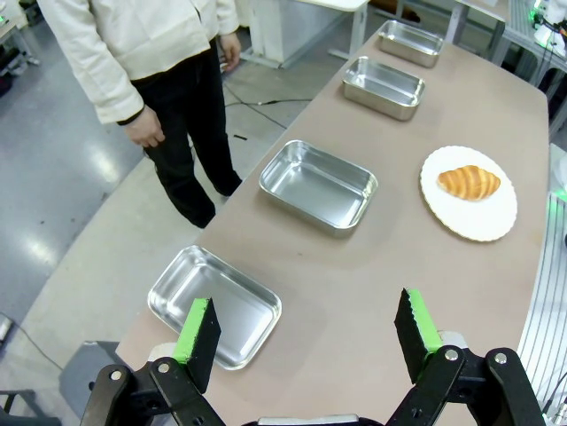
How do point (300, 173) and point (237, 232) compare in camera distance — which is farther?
point (300, 173)

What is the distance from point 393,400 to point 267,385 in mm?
192

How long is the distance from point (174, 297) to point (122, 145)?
1.80 metres

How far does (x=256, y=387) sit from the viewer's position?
1.421 feet

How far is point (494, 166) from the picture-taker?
0.59 meters

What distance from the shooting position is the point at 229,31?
0.86m

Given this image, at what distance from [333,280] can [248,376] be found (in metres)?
0.20

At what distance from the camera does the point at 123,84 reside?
615 millimetres

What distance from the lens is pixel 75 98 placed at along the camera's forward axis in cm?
225.5

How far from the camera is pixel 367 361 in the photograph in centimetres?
44.3

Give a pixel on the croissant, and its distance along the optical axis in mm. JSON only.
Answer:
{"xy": [469, 181], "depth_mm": 544}

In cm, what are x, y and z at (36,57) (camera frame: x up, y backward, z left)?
(208.1, -289.3, 320.4)

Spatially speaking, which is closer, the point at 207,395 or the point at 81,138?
the point at 207,395

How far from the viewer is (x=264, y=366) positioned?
1.469 ft

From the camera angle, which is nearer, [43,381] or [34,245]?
[43,381]

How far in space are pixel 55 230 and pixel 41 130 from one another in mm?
1141

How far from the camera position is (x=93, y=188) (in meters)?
1.77

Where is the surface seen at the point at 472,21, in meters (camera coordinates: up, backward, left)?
(2.085, -2.542, -2.016)
